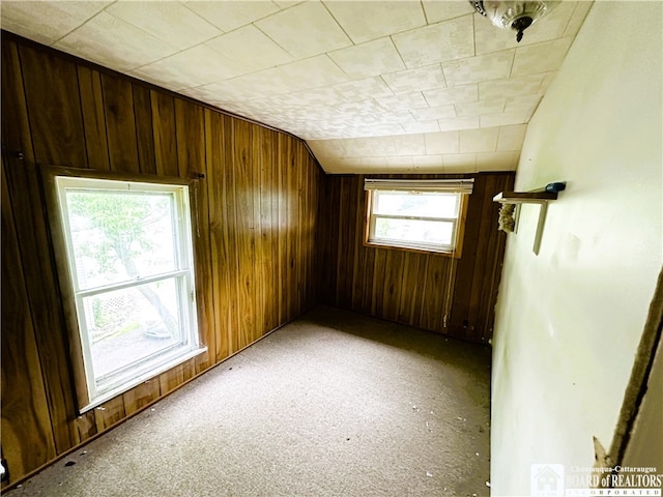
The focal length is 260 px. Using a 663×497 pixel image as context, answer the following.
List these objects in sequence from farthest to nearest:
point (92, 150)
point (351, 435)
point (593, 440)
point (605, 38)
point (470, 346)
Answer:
point (470, 346) > point (351, 435) > point (92, 150) > point (605, 38) > point (593, 440)

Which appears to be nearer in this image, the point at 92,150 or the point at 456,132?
the point at 92,150

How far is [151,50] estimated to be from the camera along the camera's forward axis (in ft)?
4.33

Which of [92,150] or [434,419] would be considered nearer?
[92,150]

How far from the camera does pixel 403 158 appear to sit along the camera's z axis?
2967mm

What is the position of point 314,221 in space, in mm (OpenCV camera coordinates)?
(-241, -388, 3732)

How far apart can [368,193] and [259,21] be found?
2.59m

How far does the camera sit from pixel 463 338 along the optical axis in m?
3.22

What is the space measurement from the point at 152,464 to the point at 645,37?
264cm

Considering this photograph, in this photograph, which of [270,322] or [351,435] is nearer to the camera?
[351,435]

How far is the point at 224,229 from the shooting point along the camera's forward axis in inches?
93.2

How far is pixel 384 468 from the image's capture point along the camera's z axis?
1.61 m

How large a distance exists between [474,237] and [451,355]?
1.34 meters

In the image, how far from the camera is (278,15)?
40.8 inches

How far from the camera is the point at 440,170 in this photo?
3.00 metres

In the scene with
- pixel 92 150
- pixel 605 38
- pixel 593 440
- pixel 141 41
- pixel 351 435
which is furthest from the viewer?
pixel 351 435

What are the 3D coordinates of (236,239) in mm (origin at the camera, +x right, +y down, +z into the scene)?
(-900, -84, 2510)

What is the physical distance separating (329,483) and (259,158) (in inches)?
101

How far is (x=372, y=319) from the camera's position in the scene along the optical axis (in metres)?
3.72

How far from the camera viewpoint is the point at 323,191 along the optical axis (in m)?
3.79

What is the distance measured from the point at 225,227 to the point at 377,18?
6.21 feet

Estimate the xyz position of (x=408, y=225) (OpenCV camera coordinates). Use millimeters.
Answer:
(1004, -303, 3438)

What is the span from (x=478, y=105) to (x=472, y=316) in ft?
7.61
